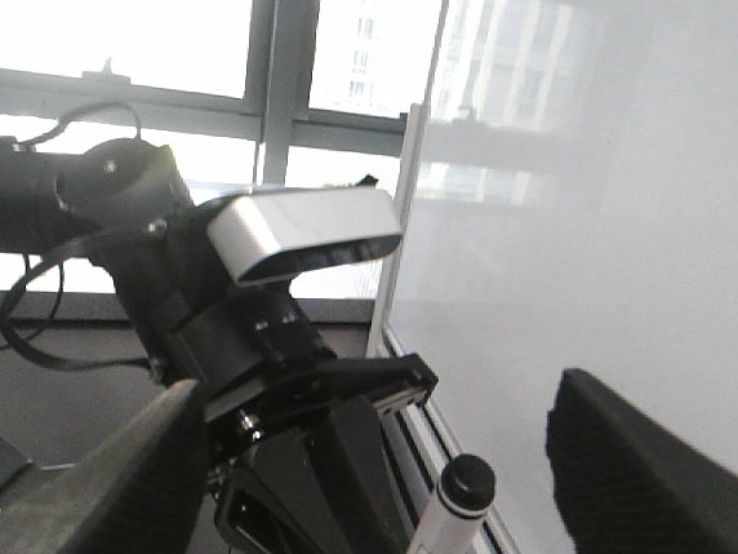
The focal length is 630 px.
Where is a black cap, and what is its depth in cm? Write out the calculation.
Location: (466, 481)
Edges: (443, 469), (493, 494)
Span in the image = sqrt((493 - 443)^2 + (494 - 469)^2) = 56 px
Actual span ≈ 1.3 cm
Depth = focal length * actual span / span in the image = 630 * 1.3 / 56 = 14.6 cm
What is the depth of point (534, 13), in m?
0.565
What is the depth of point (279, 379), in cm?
23.0
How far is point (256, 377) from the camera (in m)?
0.230
